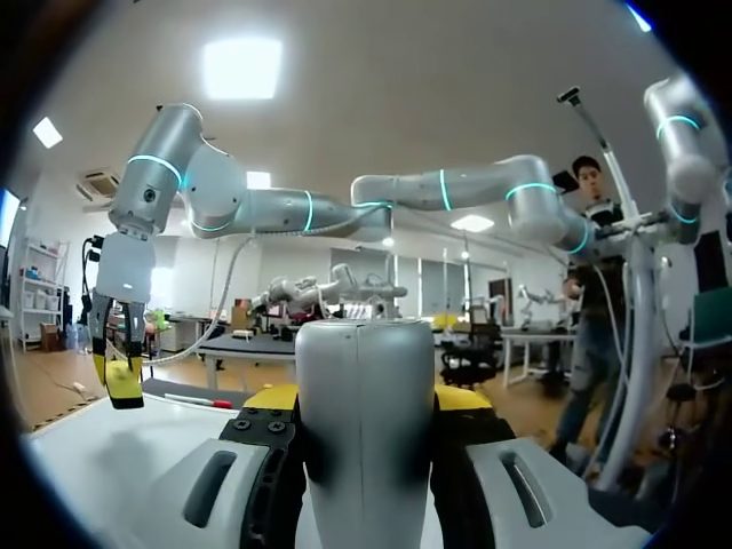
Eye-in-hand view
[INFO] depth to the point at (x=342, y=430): 0.07 metres
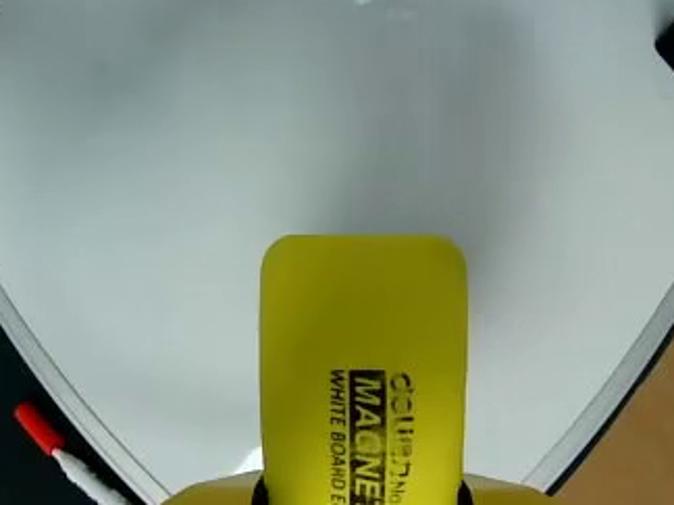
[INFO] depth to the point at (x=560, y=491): 0.21 metres
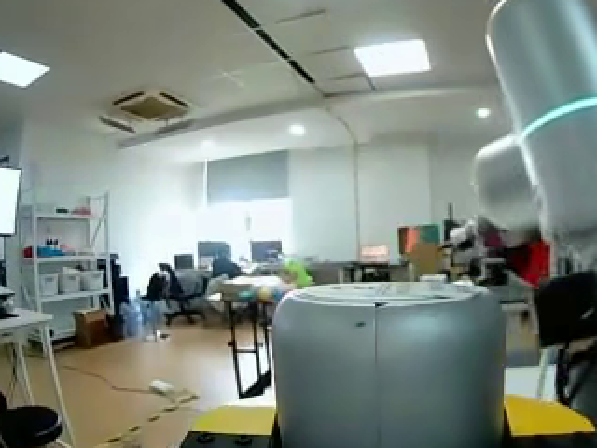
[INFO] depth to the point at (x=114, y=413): 2.20 metres
